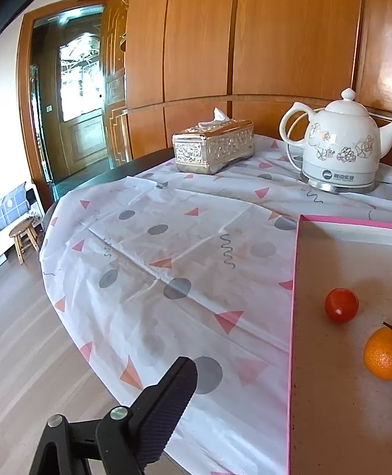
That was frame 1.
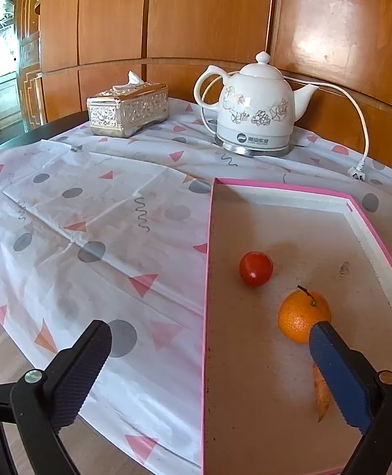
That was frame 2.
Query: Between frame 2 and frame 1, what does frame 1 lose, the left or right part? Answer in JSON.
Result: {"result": "right"}
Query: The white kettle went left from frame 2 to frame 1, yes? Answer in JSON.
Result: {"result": "no"}
